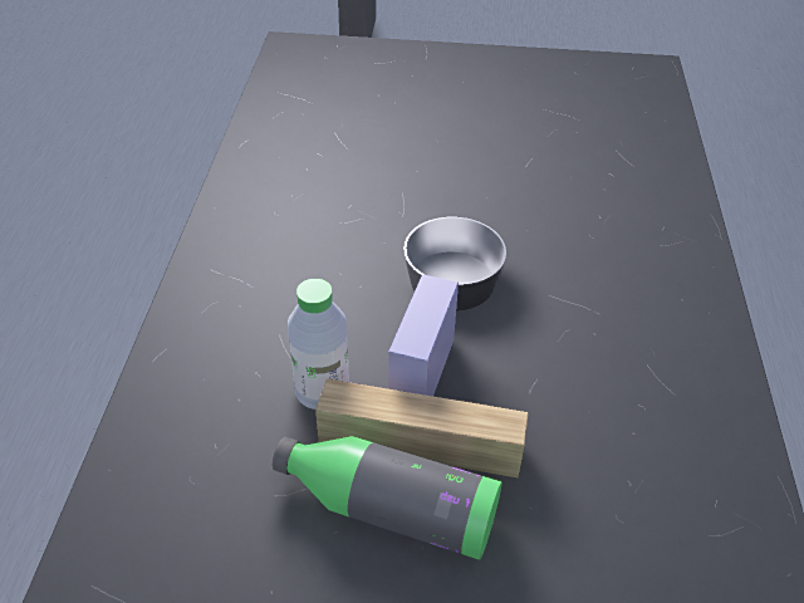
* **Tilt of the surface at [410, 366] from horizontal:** 90°
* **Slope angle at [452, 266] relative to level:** 0°
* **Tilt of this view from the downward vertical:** 45°
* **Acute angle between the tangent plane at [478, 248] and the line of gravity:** 11°
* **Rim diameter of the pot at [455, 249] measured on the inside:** 0.104 meters
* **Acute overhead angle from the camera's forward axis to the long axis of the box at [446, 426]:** 79°
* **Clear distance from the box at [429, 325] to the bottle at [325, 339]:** 0.043 meters
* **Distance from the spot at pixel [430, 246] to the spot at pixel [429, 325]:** 0.201 meters
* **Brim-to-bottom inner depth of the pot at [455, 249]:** 0.044 meters
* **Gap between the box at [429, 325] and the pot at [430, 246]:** 0.032 meters
